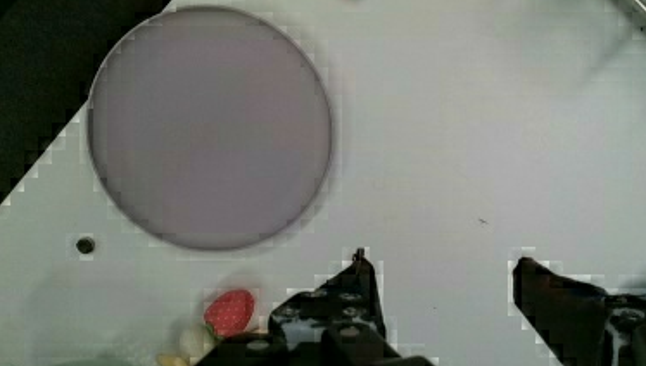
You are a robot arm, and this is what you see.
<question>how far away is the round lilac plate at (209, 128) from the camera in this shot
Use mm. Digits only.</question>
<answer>490</answer>
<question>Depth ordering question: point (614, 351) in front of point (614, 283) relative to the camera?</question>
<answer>yes</answer>
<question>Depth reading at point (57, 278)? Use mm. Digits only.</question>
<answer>502</answer>
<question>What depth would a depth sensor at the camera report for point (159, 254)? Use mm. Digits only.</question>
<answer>504</answer>
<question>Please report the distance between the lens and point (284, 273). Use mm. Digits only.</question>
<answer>493</answer>
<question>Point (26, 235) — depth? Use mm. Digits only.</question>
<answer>502</answer>
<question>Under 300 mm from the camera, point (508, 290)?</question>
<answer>no</answer>
